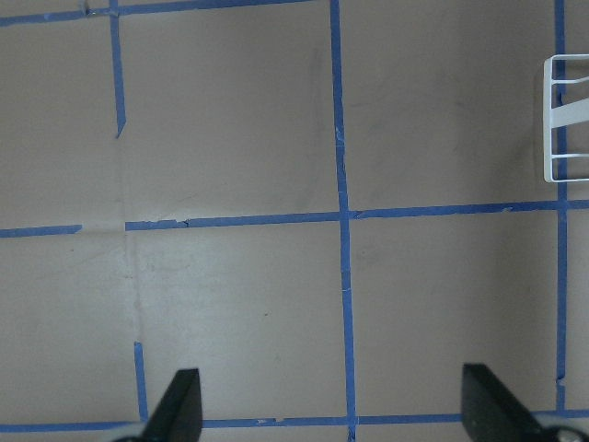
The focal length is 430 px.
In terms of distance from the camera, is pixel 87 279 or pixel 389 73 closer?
pixel 389 73

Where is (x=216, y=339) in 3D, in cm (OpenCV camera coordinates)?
(-9.2, 13.7, 50.0)

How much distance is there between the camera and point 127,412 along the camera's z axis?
0.512m

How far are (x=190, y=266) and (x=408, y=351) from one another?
269 millimetres

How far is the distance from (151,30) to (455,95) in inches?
13.28

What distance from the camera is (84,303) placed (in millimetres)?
502

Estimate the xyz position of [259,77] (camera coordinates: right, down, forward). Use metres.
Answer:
(-0.040, -0.158, 0.467)

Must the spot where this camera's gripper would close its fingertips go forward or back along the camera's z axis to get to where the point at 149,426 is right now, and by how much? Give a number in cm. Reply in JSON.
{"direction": "back", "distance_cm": 4.9}

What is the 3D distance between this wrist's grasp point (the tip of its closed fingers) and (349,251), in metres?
0.327

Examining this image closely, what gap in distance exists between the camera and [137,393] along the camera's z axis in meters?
0.510

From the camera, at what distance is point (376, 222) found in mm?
479

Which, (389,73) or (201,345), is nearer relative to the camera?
(389,73)

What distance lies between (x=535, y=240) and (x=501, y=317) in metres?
0.094

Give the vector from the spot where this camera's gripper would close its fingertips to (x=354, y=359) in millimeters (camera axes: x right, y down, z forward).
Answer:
(56, 101, 336)

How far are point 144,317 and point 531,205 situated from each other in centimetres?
45.6

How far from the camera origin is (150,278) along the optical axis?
496 mm

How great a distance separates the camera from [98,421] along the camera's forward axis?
1.689 feet

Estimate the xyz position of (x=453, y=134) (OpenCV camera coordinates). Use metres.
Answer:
(0.171, -0.096, 0.465)

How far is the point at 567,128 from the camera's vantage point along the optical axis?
45.8 cm

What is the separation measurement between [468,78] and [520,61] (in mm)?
57

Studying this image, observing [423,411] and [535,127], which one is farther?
[423,411]

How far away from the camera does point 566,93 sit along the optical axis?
45.5cm

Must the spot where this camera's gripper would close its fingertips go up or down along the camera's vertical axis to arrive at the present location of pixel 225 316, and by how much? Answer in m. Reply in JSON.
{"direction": "down", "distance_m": 0.051}

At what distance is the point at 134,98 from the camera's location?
1.558 ft

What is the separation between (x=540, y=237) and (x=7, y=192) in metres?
0.607
